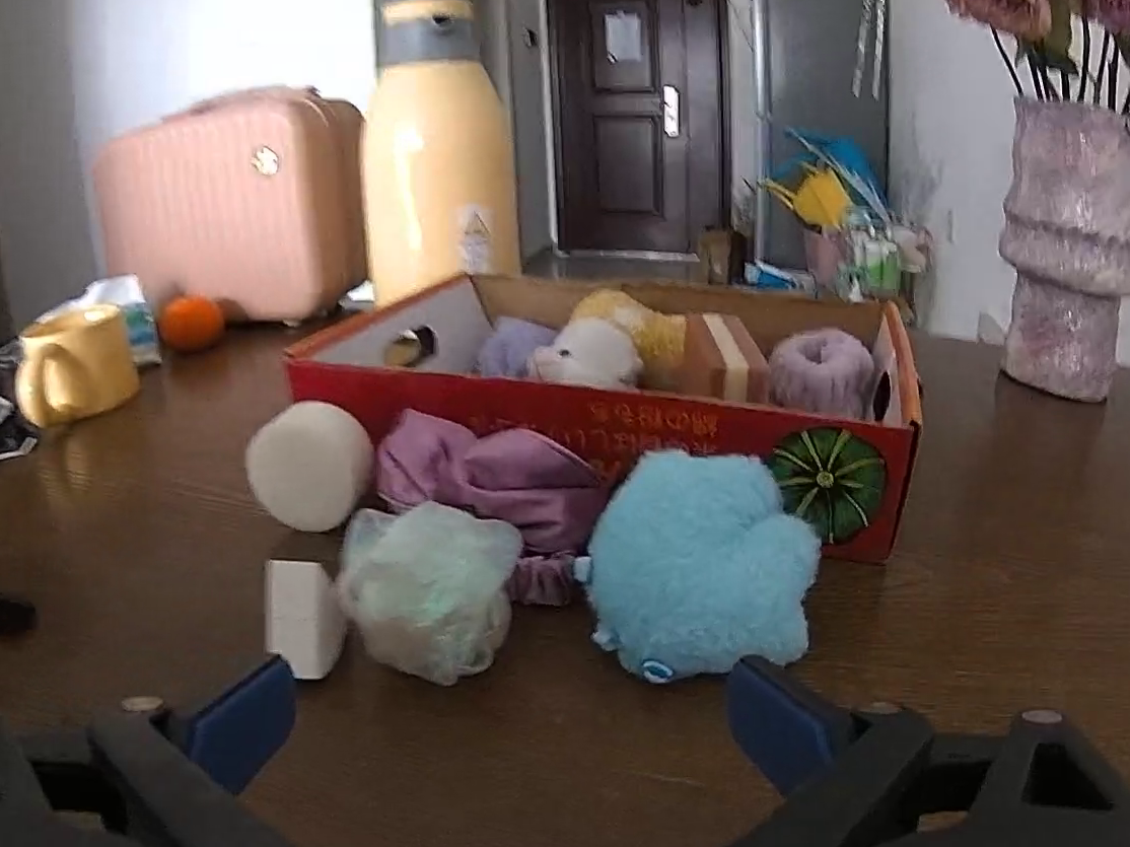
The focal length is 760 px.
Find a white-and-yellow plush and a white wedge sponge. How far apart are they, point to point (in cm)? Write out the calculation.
White-and-yellow plush: pixel (606, 347), depth ~ 44.4 cm
White wedge sponge: pixel (303, 617), depth ~ 26.3 cm
Offset across the image ~ 18.4 cm
Depth offset = 44.4 - 26.3 = 18.1 cm
Straight-line distance = sqrt(offset across the image**2 + depth offset**2) = sqrt(18.4**2 + 18.1**2) = 25.8 cm
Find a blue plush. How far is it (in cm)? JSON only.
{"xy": [702, 566], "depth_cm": 25.6}
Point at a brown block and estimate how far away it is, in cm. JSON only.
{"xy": [727, 352], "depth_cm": 37.2}
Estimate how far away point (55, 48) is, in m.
2.917
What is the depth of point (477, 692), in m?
0.266
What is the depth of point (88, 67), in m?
2.921
